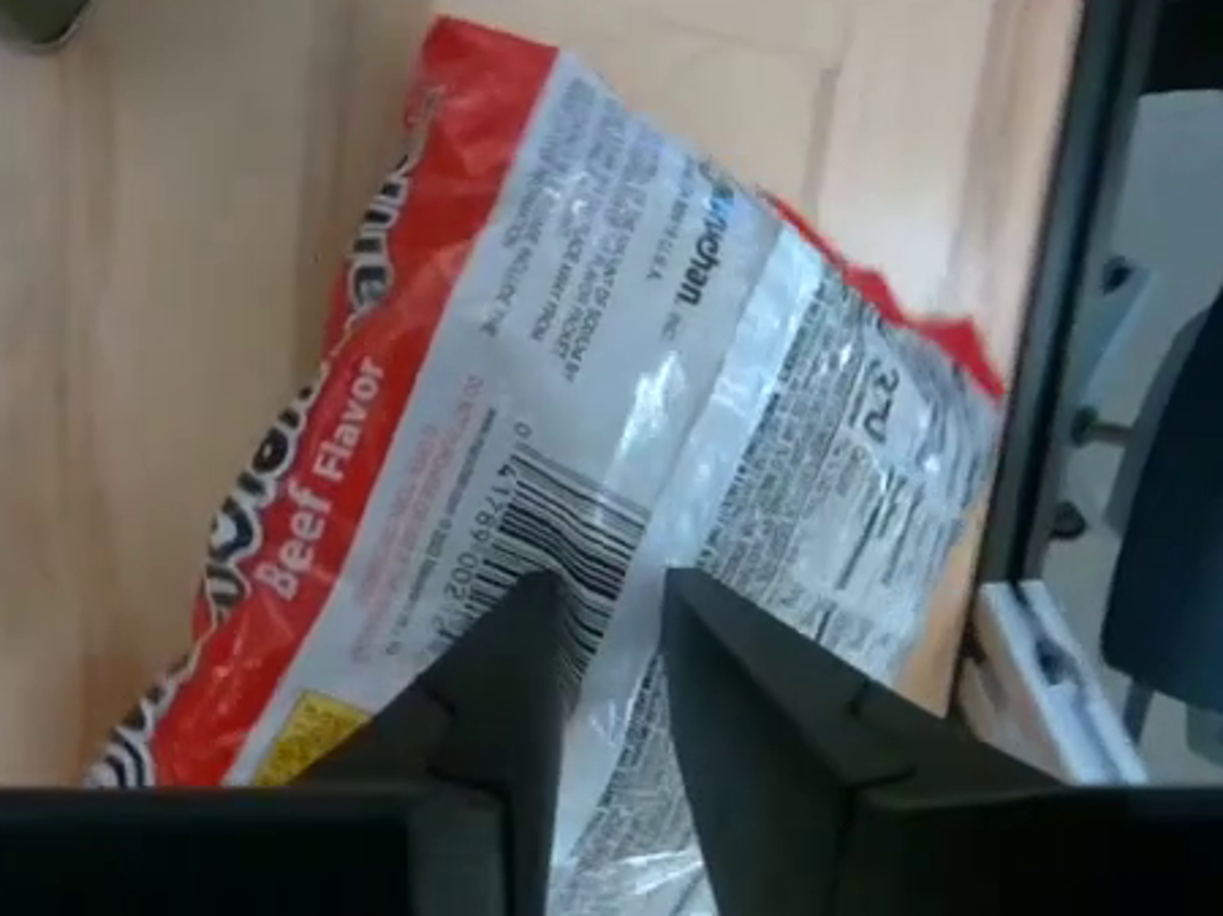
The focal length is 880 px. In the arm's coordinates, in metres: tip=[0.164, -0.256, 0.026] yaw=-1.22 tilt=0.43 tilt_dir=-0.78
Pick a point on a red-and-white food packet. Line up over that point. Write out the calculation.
Red-and-white food packet: pixel (626, 395)
Going straight down, the gripper lands at: (625, 610)
Offset right in the image ≈ -0.004 m
Offset up in the image ≈ 0.027 m
Image right, in the arm's axes = (cos(yaw), sin(yaw)) = (cos(-1.22), sin(-1.22)) = (0.344, -0.939)
Image up, in the arm's axes = (-sin(yaw), cos(yaw)) = (0.939, 0.344)
Move = offset right × image right + offset up × image up = -0.004 × (0.344, -0.939) + 0.027 × (0.939, 0.344) = (0.024, 0.013) m
Target = tip + move = (0.164, -0.256) + (0.024, 0.013) = (0.188, -0.243) m
Distance to move = √(0.024² + 0.013²) = 0.027 m
Already lined up (within 0.02 m)? 0.027 ≥ 0.02, so no
